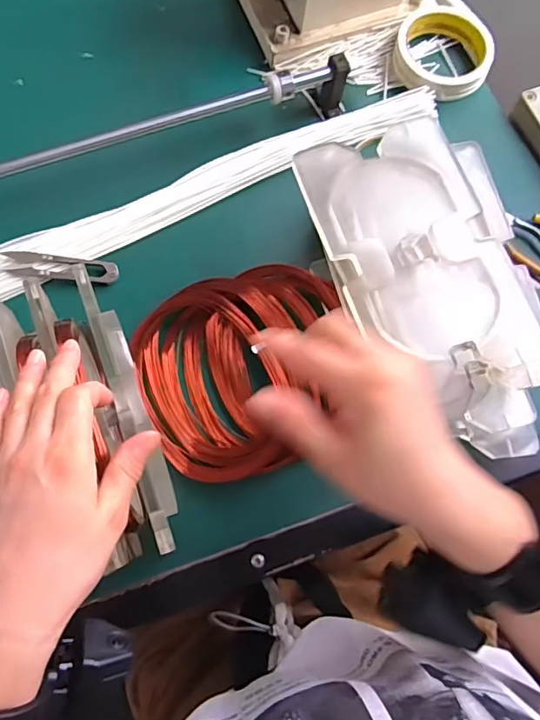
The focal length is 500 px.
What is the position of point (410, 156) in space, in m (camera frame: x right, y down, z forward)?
(0.101, -0.148, 0.382)

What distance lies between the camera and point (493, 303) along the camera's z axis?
0.36 metres

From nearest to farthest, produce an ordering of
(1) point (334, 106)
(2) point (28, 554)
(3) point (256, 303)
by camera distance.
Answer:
(2) point (28, 554), (3) point (256, 303), (1) point (334, 106)

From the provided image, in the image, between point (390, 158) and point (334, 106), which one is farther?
point (334, 106)

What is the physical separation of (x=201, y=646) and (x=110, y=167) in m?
0.52

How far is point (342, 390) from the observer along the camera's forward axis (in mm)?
252

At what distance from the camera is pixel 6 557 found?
225 mm

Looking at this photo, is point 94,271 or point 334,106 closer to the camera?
point 94,271

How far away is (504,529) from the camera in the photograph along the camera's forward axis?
267 mm

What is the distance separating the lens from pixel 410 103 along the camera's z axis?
498 millimetres

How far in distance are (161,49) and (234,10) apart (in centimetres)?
9.0

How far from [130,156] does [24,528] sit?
42.0 cm

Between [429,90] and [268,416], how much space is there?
1.354ft

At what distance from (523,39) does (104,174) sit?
1.26 meters

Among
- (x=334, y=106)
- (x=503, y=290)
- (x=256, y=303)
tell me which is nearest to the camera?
(x=503, y=290)

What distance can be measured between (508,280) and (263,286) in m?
0.18

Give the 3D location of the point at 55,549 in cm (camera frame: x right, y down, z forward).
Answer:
(-10.3, 9.1, 22.9)

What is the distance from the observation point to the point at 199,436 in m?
0.40

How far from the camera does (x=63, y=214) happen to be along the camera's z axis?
529 millimetres

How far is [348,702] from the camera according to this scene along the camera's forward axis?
0.26 meters

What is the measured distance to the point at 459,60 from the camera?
54.0cm

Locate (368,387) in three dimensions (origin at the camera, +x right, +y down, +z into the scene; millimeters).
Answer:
(46, 14, 248)

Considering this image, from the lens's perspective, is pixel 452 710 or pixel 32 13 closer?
pixel 452 710
